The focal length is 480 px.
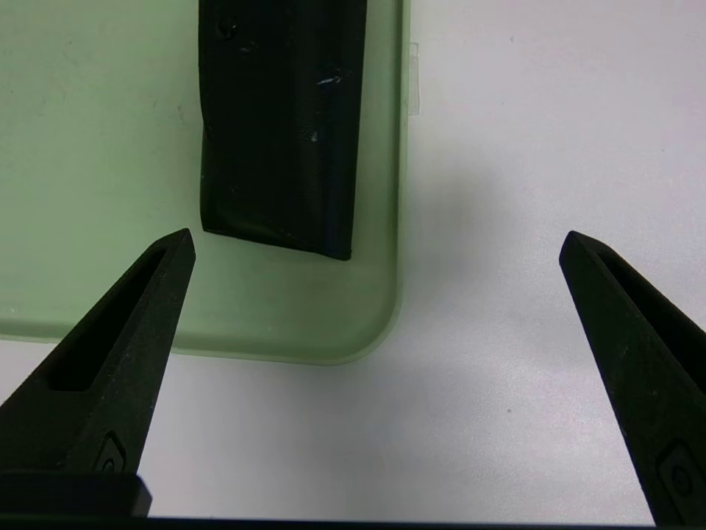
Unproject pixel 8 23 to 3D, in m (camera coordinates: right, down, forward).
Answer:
(-0.178, -0.125, 0.238)

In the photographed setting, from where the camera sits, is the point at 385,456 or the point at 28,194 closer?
the point at 385,456

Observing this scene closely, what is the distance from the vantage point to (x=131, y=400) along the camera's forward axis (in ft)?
0.266

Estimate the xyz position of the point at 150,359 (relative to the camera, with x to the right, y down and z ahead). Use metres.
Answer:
(-0.039, 0.018, 0.090)

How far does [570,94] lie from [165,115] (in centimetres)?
18.2

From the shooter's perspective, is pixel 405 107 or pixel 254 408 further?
pixel 254 408

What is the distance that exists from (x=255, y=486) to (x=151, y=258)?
17.5 centimetres

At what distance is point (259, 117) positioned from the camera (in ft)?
0.598

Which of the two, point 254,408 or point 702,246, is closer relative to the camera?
point 702,246

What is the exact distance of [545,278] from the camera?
0.671 ft

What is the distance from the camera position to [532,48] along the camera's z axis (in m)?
0.199

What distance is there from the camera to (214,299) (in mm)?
230

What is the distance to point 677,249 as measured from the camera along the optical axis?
0.639 feet

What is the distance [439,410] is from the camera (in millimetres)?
217

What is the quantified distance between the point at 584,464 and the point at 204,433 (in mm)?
178

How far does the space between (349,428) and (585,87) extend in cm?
18.0

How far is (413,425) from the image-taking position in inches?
8.63
